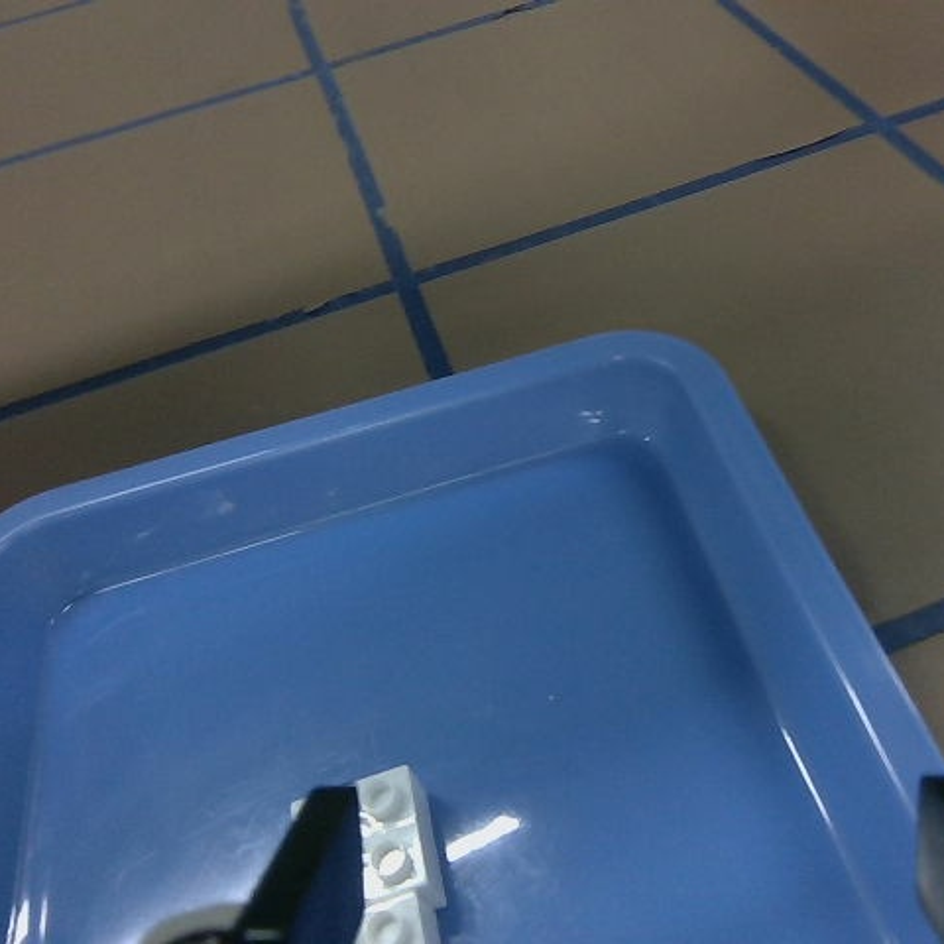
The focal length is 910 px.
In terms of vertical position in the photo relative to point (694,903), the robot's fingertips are further up.
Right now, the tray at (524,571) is 14.5 cm from the gripper tips.
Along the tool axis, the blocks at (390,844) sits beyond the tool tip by 6.9 cm.
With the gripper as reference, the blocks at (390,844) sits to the left.
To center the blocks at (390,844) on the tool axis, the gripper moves 5.7 cm to the left and 4.5 cm down.
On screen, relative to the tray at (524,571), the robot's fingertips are lower.
